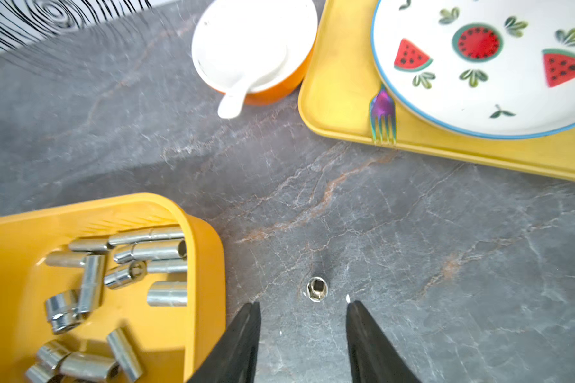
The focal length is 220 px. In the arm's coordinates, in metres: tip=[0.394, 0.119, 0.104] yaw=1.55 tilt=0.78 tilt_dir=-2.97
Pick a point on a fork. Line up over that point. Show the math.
Fork: pixel (382, 103)
Where the gripper would land: (320, 291)
Offset right in the picture ≈ 0.062 m
Offset up in the picture ≈ 0.156 m
Picture right, in the arm's axes = (cos(yaw), sin(yaw)) = (cos(1.55), sin(1.55)) = (0.021, 1.000)
Picture up, in the arm's axes = (-sin(yaw), cos(yaw)) = (-1.000, 0.021)
Move = offset right × picture right + offset up × picture up = 0.062 × (0.021, 1.000) + 0.156 × (-1.000, 0.021) = (-0.155, 0.065) m
Goal = tip + move = (0.394, 0.119) + (-0.155, 0.065) = (0.239, 0.184) m
Length of the move = √((-0.155)² + 0.065²) = 0.168 m
Already lined up (within 0.02 m)? 0.168 ≥ 0.02, so no
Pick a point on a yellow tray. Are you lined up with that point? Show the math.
Yellow tray: pixel (547, 154)
Where the gripper would land: (320, 291)
Offset right in the picture ≈ 0.185 m
Offset up in the picture ≈ 0.099 m
Picture right, in the arm's axes = (cos(yaw), sin(yaw)) = (cos(1.55), sin(1.55)) = (0.021, 1.000)
Picture up, in the arm's axes = (-sin(yaw), cos(yaw)) = (-1.000, 0.021)
Move = offset right × picture right + offset up × picture up = 0.185 × (0.021, 1.000) + 0.099 × (-1.000, 0.021) = (-0.095, 0.187) m
Goal = tip + move = (0.394, 0.119) + (-0.095, 0.187) = (0.299, 0.306) m
Length of the move = √((-0.095)² + 0.187²) = 0.210 m
Lined up (within 0.02 m)? 0.210 ≥ 0.02, so no
